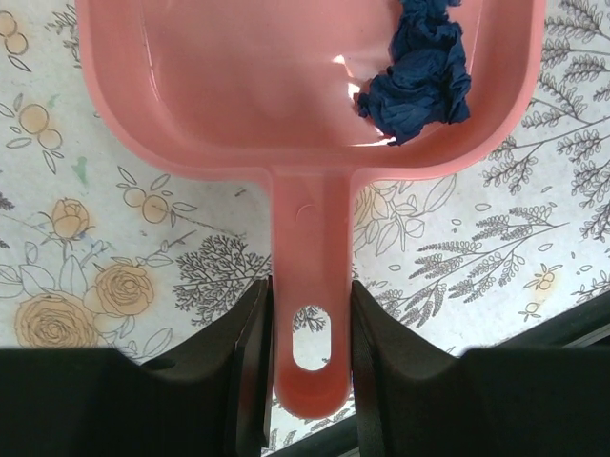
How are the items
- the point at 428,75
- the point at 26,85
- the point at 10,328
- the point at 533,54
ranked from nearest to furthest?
the point at 533,54
the point at 428,75
the point at 26,85
the point at 10,328

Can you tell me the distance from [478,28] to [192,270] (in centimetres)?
15.7

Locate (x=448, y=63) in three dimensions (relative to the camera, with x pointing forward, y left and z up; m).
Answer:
(0.144, -0.051, 0.059)

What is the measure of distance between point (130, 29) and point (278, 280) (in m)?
0.110

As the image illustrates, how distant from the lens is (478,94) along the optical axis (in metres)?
0.142

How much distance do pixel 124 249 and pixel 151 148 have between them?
0.077 metres

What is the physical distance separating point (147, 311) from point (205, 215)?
0.184 ft

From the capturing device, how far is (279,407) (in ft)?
0.686

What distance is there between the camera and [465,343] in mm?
198

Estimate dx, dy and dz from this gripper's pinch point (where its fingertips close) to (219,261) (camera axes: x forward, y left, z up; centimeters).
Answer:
(4.0, 4.1, 0.5)

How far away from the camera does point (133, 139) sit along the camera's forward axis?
0.124 m

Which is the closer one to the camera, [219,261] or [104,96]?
[104,96]

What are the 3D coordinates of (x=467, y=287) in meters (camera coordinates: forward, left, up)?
(0.191, -0.077, -0.028)

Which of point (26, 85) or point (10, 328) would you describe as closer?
point (26, 85)

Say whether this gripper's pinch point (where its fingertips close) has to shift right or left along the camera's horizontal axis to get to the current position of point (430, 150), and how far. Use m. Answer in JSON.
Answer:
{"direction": "right", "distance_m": 0.040}

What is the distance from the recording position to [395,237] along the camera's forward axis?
18.6cm

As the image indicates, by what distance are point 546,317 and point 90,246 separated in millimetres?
219

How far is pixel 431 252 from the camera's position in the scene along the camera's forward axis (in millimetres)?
187

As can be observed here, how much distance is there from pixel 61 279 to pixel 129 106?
0.100 meters

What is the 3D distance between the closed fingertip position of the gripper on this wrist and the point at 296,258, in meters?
0.025

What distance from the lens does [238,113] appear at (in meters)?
0.168

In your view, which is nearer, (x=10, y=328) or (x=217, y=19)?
(x=217, y=19)

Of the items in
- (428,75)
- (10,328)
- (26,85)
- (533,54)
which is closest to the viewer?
(533,54)

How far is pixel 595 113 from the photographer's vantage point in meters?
0.170

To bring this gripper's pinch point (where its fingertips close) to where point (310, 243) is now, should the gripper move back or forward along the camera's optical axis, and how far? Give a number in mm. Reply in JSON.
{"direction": "back", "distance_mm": 24}

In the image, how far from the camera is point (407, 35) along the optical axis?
6.01 inches

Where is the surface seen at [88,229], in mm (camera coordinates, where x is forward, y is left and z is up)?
(186, 97, -1)
